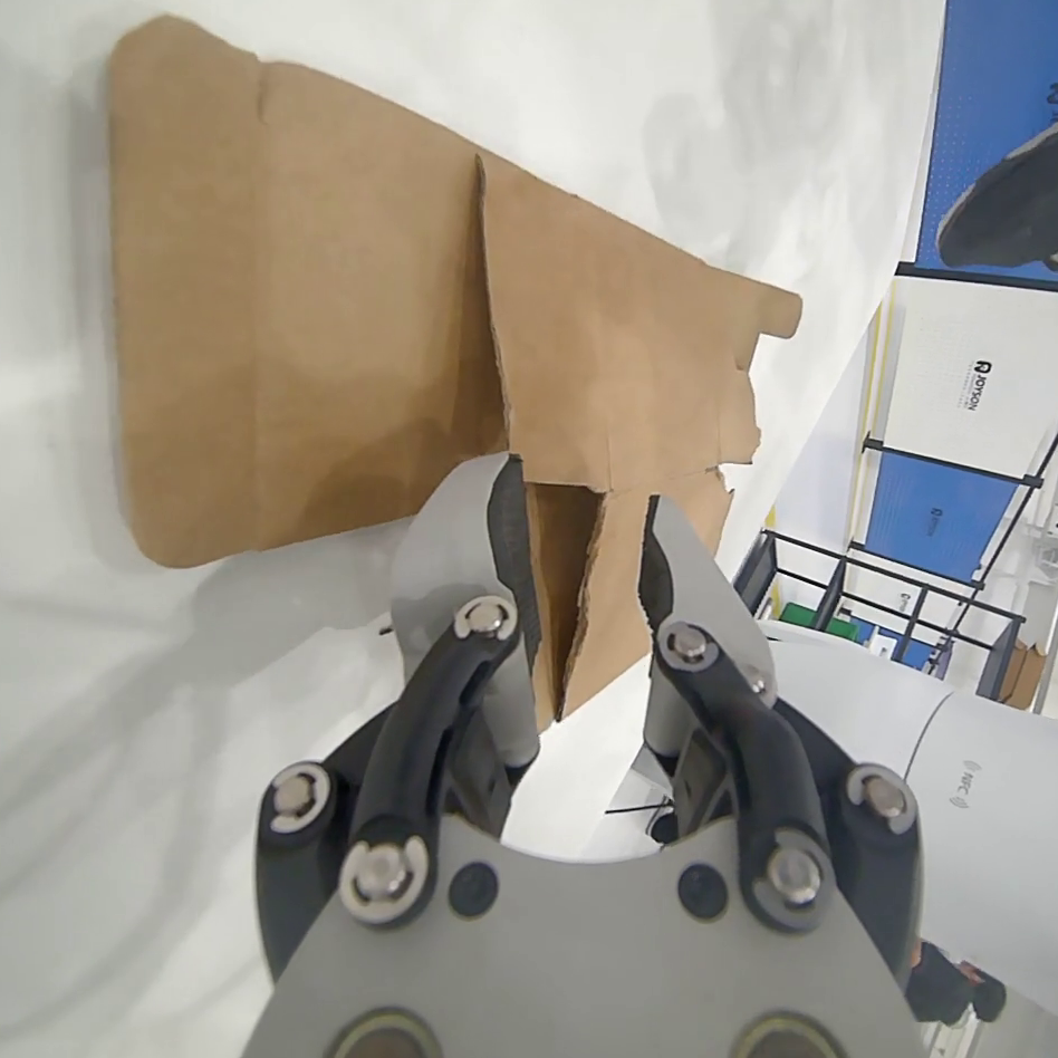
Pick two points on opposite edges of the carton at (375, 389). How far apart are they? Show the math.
True size ≈ 8.8 cm
Opposite edges: (312, 538), (479, 146)
Size in pixels = √((479 - 312)² + (538 - 146)²) = 426 px
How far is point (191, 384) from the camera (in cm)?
8.2
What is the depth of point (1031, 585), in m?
4.519
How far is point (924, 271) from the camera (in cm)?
285.1
